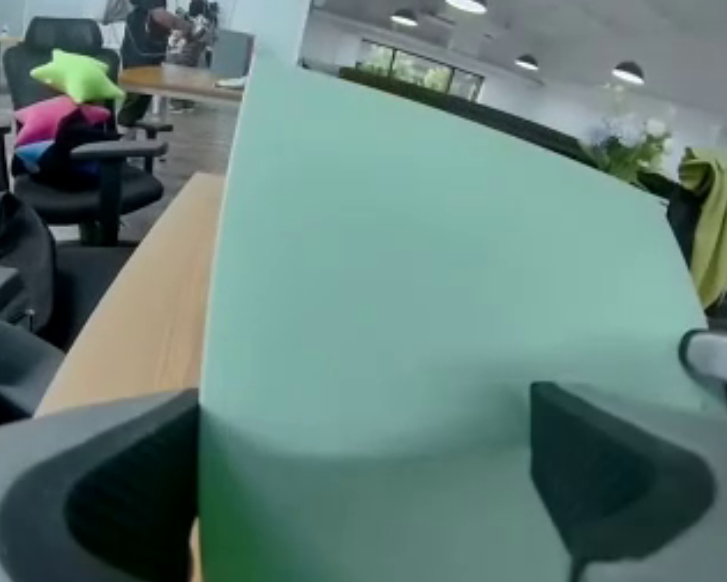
Operator: Depth to the point at 275,412, please.
Robot: about 0.085 m
Operator: How far is the point at 495,45 beyond the point at 285,167 as seen from the camera?
Robot: about 5.912 m
Operator: is there a green sheet here
Robot: yes
